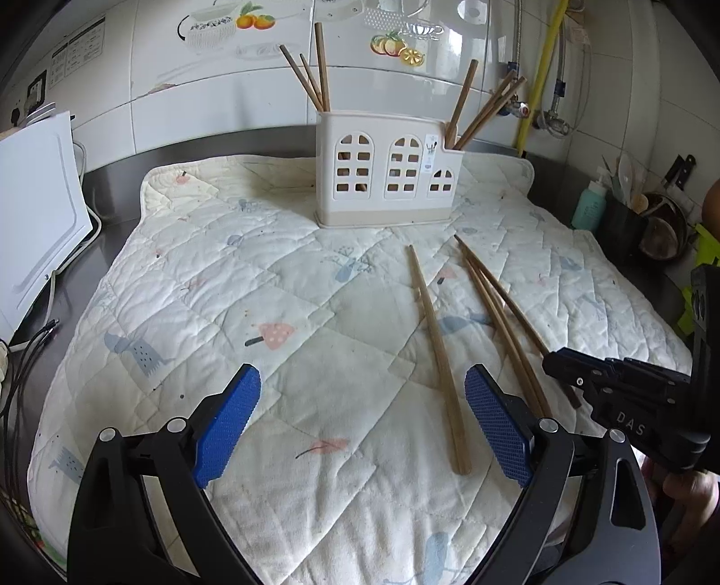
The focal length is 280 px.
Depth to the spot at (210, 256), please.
27.5cm

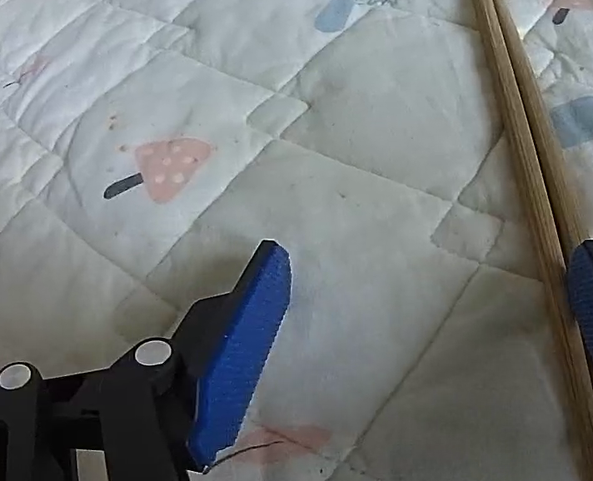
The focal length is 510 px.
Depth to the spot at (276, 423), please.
11.9cm

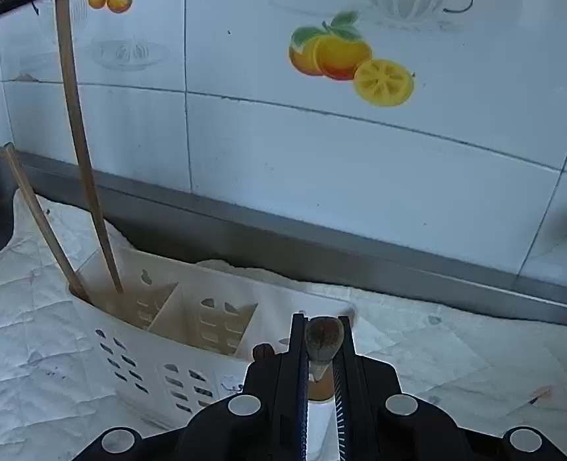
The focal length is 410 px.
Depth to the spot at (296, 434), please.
7.6cm

